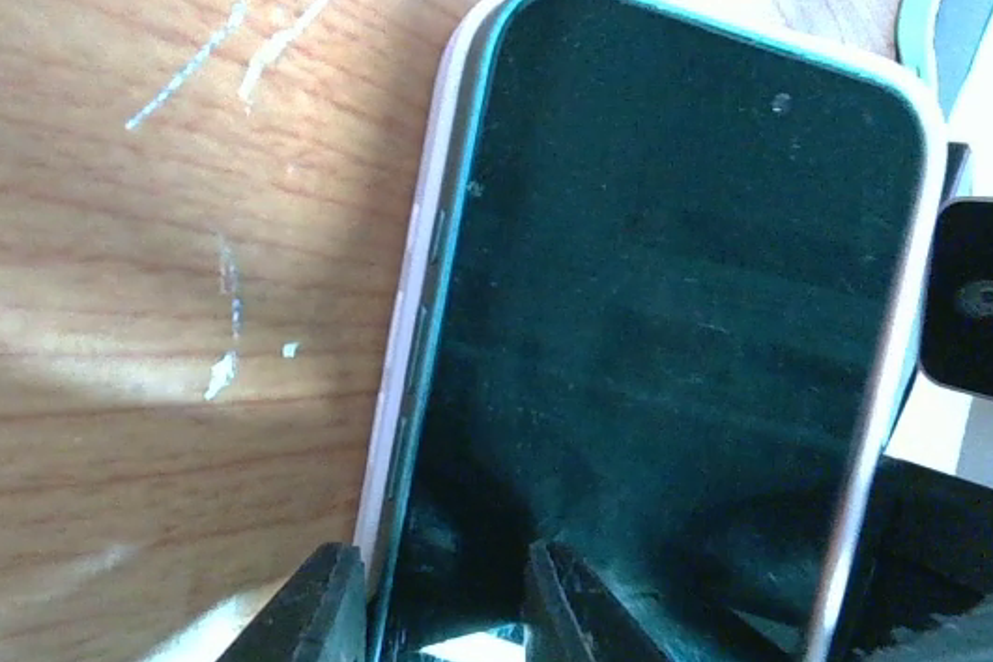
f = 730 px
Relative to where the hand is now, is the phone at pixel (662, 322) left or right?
Right
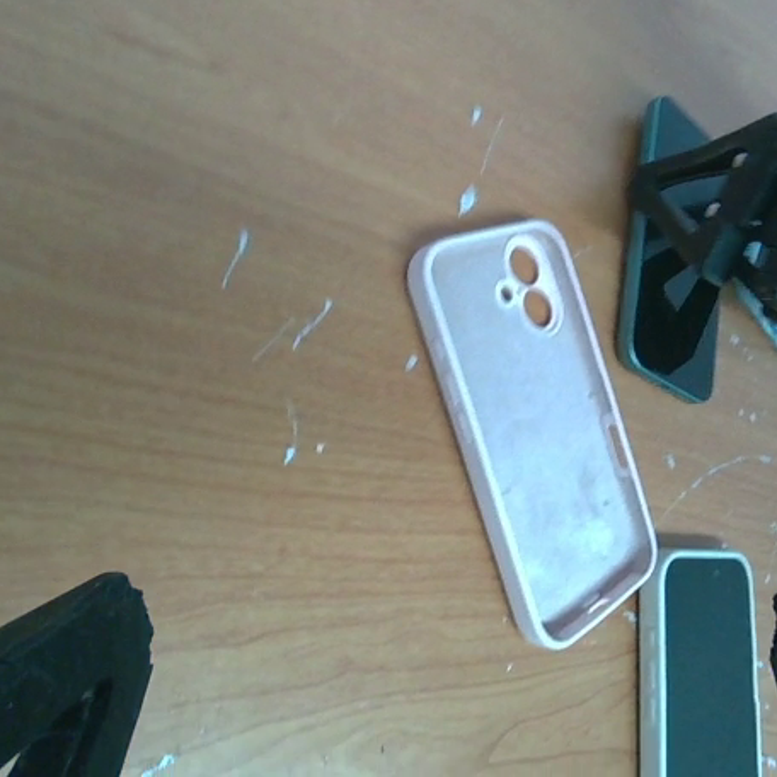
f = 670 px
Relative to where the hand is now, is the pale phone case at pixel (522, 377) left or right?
Right
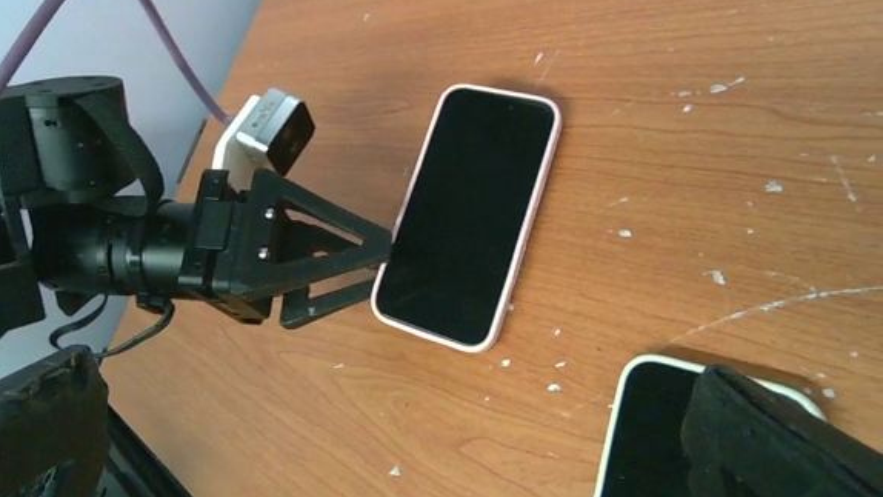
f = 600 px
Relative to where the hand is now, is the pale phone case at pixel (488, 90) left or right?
Right
